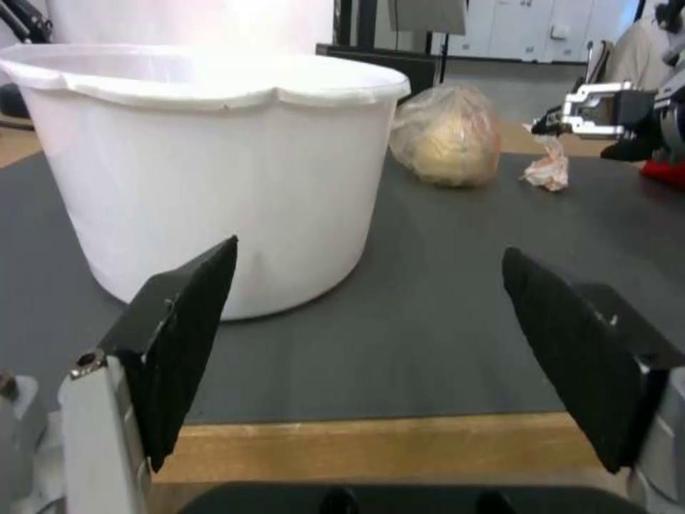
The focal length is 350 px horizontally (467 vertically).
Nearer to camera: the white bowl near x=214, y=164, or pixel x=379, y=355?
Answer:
the white bowl near x=214, y=164
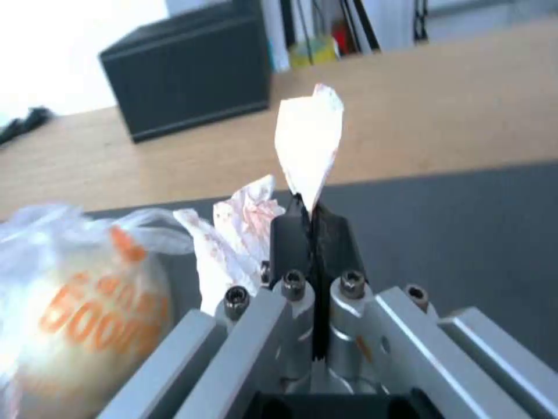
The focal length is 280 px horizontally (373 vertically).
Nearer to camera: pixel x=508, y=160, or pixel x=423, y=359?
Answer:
pixel x=423, y=359
